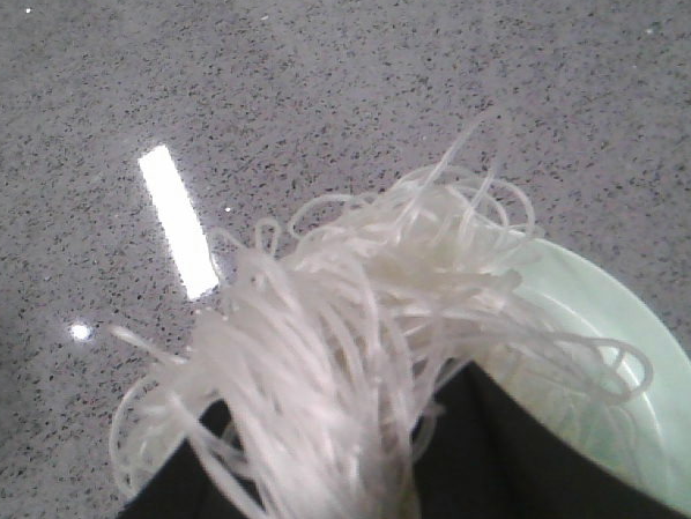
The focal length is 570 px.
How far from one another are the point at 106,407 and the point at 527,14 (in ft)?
1.017

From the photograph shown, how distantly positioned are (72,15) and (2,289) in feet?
0.883

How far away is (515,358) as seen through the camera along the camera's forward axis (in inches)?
6.27

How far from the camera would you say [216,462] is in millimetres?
84

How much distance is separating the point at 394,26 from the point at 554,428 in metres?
0.263

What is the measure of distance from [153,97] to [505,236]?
0.267 meters

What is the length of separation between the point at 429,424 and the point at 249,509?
0.031m

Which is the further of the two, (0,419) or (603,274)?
(0,419)

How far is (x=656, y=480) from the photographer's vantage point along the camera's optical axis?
0.188 metres

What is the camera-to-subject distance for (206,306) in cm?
28.0

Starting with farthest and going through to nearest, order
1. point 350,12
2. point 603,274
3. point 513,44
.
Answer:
1. point 350,12
2. point 513,44
3. point 603,274

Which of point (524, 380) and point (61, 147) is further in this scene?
point (61, 147)

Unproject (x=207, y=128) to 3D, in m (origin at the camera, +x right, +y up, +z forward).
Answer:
(-0.086, 0.081, 0.351)

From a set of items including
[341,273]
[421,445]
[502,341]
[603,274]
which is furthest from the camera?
[603,274]

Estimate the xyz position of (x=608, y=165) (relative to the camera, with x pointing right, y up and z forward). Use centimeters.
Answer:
(12.1, 4.3, 26.5)

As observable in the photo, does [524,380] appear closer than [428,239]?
No

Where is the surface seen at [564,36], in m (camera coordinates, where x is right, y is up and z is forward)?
(0.121, 0.123, 0.316)

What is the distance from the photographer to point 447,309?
0.121 m

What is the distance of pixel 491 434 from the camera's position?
0.086m

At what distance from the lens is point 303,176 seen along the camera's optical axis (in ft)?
1.018

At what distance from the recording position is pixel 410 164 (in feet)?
0.969

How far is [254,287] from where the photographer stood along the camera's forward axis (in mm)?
110
